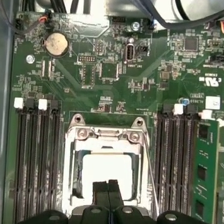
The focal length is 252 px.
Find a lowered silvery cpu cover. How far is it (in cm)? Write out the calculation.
Location: (107, 133)
Edges: (63, 163), (150, 163)
Size in pixels = 150 - 63 = 87 px
True size ≈ 7.8 cm
Distance from the camera = focal length × true size / size in pixels = 252 × 7.8 / 87 = 22.6 cm
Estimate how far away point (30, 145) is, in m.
0.224
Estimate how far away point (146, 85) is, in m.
0.227
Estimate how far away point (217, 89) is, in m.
0.228
